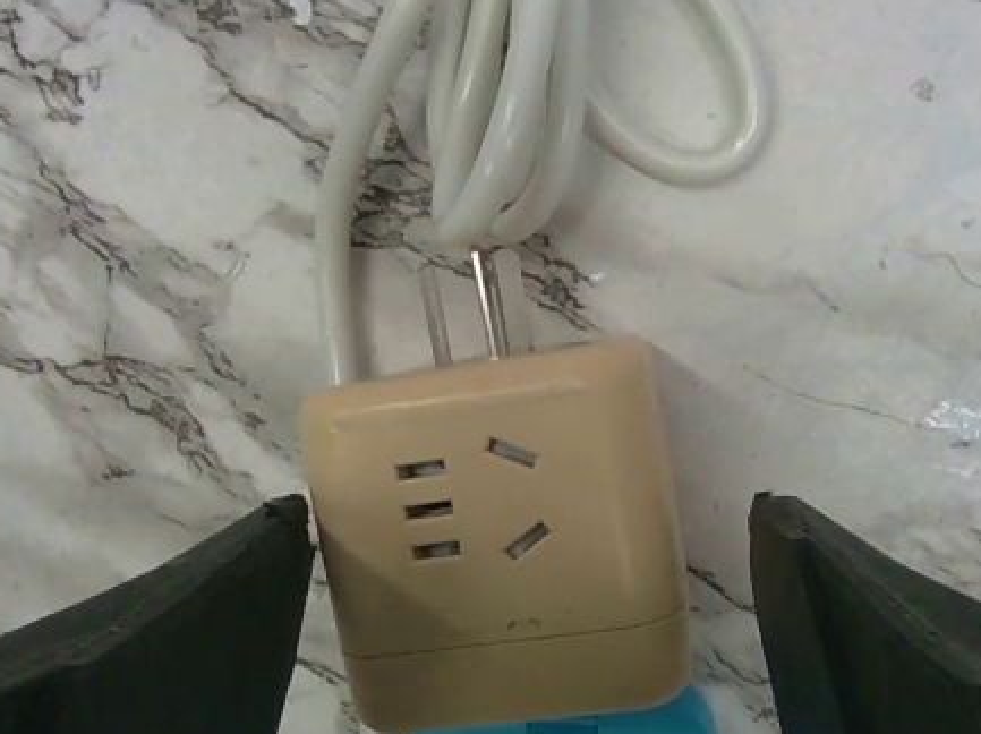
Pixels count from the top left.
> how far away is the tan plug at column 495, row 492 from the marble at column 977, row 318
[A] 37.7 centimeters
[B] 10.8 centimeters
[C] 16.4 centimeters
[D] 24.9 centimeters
B
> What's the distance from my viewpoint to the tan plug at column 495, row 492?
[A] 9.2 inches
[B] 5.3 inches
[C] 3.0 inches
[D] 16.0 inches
B
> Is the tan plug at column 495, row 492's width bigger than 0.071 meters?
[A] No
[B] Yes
A
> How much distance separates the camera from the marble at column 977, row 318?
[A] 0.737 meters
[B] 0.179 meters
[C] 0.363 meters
B
